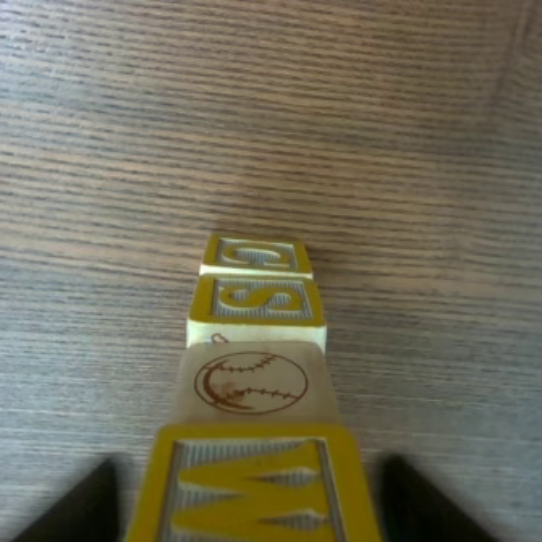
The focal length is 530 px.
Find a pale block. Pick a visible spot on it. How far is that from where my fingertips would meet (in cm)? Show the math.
Where the fingertips would meet: at (252, 478), depth ≈ 9.5 cm
Pale block: at (241, 256), depth ≈ 14.7 cm
Ahead = object depth − fingertip depth = 14.7 − 9.5 = 5.2 cm
Right of the fingertips ≈ -0.4 cm
Down from the fingertips ≈ -4.4 cm
Distance = √(ahead² + right² + down²) = √(5.2² + (-0.4)² + (-4.4)²) = 6.8 cm
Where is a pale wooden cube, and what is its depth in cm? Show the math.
Position in the image: (248, 381)
Edges: (177, 381), (330, 381)
Apparent size = 330 − 177 = 153 px
Actual size ≈ 2.8 cm
Depth = focal length × actual size / apparent size = 530 × 2.8 / 153 = 9.7 cm
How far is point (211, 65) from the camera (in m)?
0.145
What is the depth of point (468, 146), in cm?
15.4
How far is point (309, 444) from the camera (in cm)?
7.9
